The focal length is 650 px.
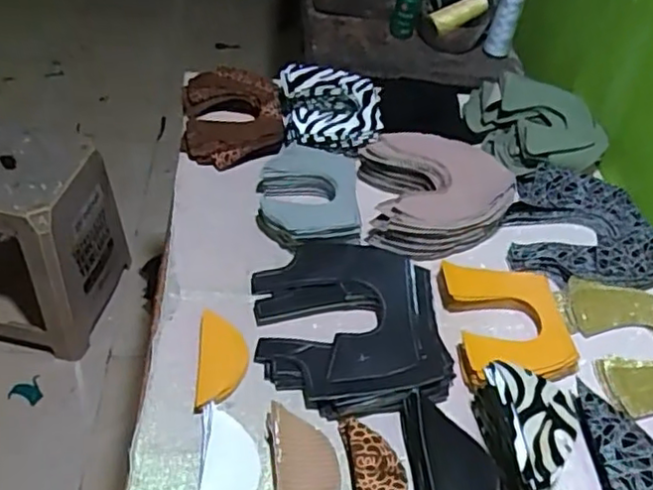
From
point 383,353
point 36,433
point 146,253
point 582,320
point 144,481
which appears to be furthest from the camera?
point 146,253

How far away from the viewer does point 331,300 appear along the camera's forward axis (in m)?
0.70

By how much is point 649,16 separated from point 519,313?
47.5cm

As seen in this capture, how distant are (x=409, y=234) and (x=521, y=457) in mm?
298

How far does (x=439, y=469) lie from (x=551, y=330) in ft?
0.69

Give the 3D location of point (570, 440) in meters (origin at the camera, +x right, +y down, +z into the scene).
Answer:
(0.206, 0.166, 0.552)

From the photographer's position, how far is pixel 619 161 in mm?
900

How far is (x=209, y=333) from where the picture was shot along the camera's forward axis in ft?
2.17

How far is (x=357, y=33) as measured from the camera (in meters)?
1.15

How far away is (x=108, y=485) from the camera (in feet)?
4.15

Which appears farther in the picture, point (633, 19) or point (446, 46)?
point (446, 46)

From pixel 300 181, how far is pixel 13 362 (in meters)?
0.92

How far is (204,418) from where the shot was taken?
1.931 ft

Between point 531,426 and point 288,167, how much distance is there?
448 millimetres

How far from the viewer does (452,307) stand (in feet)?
2.38

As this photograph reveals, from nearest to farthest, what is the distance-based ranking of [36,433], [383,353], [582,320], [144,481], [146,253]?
[144,481] → [383,353] → [582,320] → [36,433] → [146,253]

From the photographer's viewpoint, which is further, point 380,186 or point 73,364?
point 73,364

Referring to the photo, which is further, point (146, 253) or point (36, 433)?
point (146, 253)

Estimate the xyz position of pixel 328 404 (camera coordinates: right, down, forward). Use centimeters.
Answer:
(0.2, 15.1, 61.7)

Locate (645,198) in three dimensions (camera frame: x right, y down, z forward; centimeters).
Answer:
(41.2, -6.0, 84.3)

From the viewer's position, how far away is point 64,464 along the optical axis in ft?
4.20

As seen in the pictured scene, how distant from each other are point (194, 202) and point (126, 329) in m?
0.78

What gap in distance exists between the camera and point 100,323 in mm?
1483
